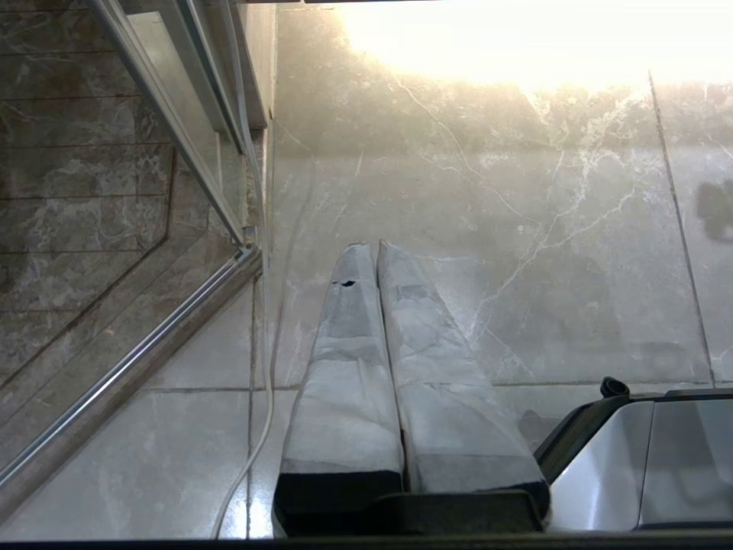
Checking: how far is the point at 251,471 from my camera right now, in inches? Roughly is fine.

About 22 inches

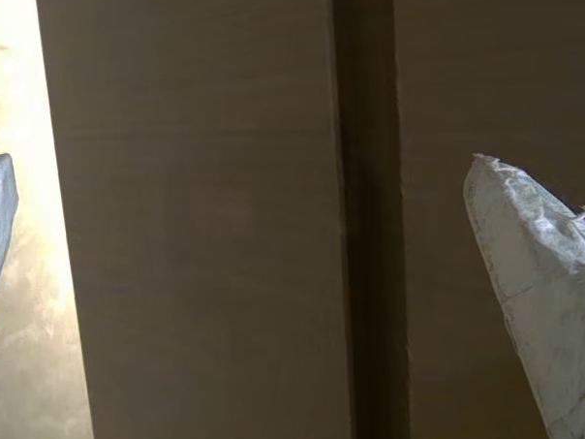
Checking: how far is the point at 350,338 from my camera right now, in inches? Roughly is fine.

About 12 inches

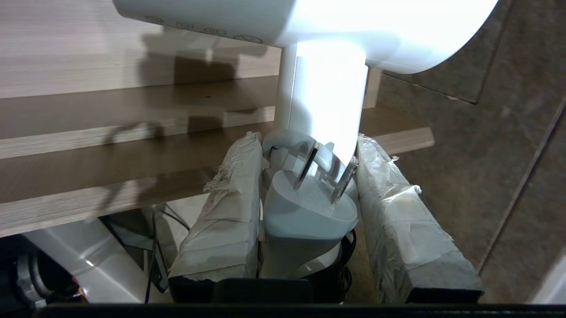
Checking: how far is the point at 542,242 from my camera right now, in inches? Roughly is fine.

About 12 inches

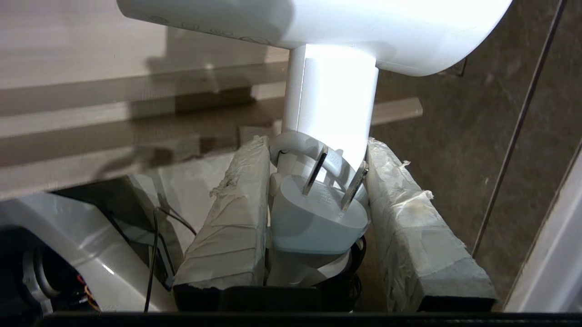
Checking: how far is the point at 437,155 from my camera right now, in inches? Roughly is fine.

About 16 inches

